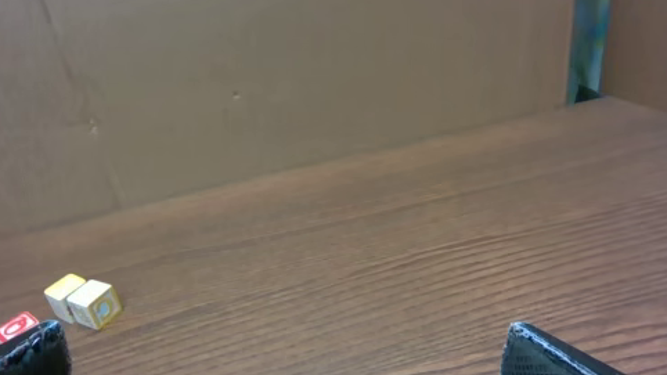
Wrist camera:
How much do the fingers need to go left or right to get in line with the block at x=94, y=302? Left by 168 mm
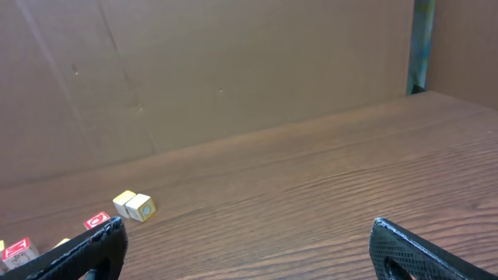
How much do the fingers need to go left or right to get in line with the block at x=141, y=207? Left by 168 mm
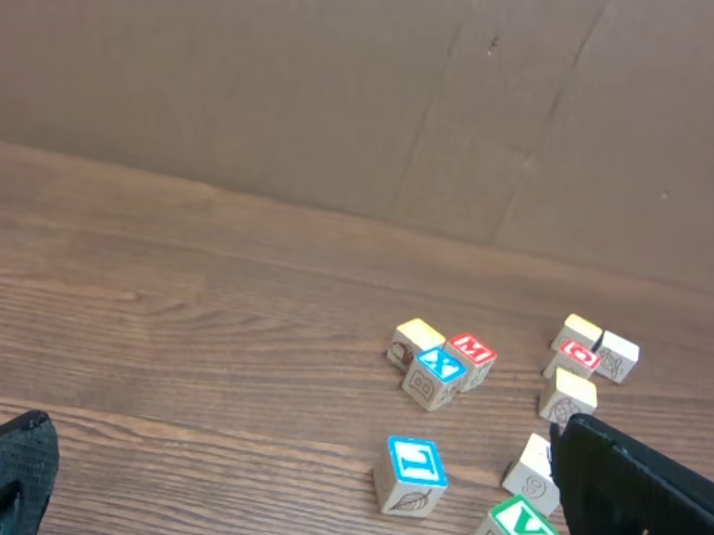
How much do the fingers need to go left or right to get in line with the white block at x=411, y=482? Right by 59 mm
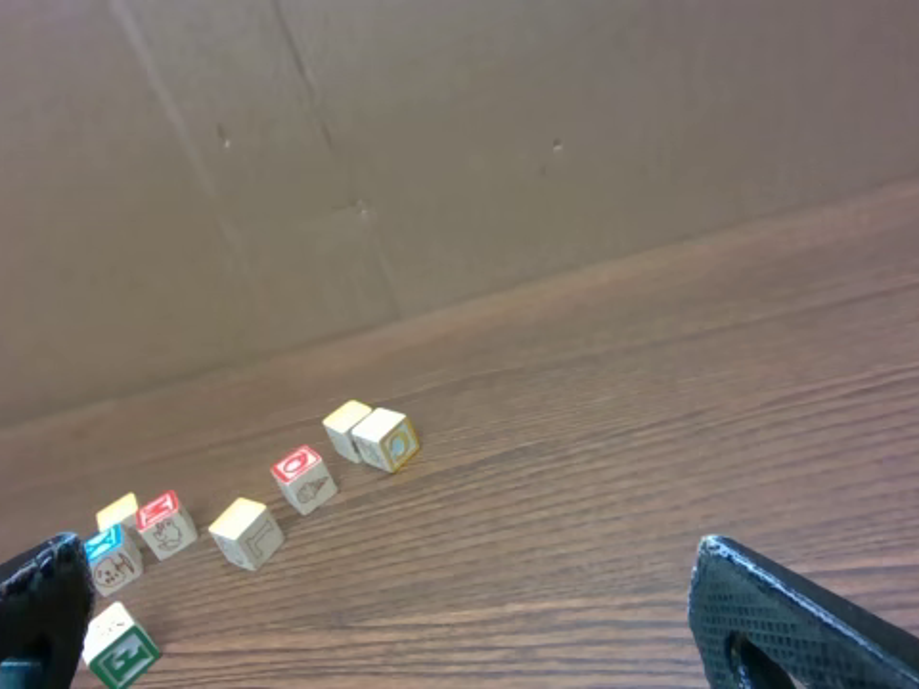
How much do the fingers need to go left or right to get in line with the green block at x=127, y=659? Left by 149 mm
